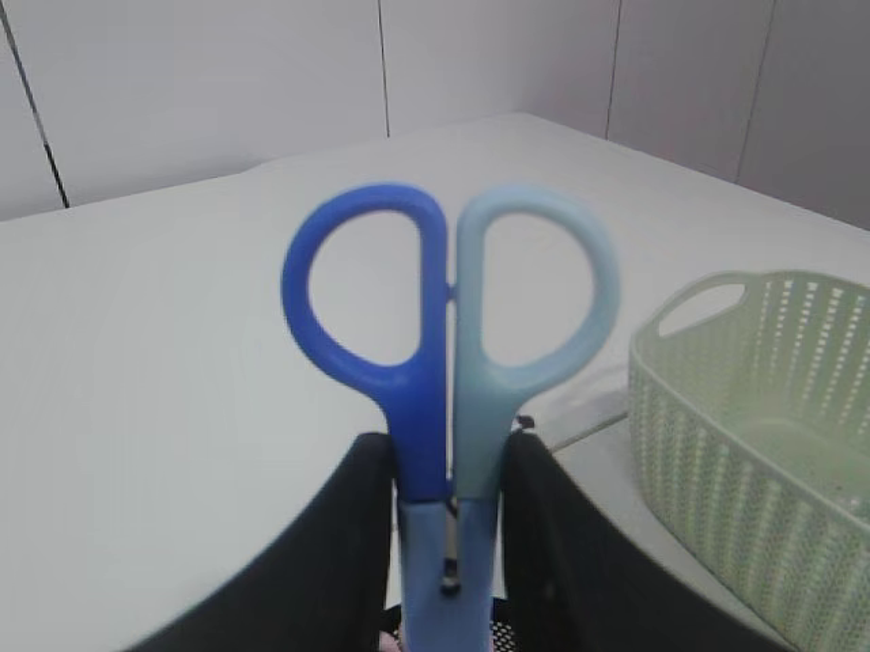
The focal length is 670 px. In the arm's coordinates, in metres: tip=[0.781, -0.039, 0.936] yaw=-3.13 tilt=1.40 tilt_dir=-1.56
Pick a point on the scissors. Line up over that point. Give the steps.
Scissors: pixel (408, 393)
Spot straight below the gripper: (448, 480)
Gap right in the image ~ -0.006 m
Gap up in the image ~ -0.001 m
Image right, in the arm's axes = (cos(yaw), sin(yaw)) = (cos(-3.13), sin(-3.13)) = (-1.000, -0.012)
Image up, in the arm's axes = (-sin(yaw), cos(yaw)) = (0.012, -1.000)
Move = gap right * image right + gap up * image up = -0.006 * (-1.000, -0.012) + (-0.001) * (0.012, -1.000) = (0.006, 0.001) m
New position = tip + move = (0.781, -0.039) + (0.006, 0.001) = (0.787, -0.038) m
Distance to move = sqrt(0.006**2 + 0.001**2) = 0.006 m
Lined up before the move (within 0.02 m)? 0.006 < 0.02, so yes
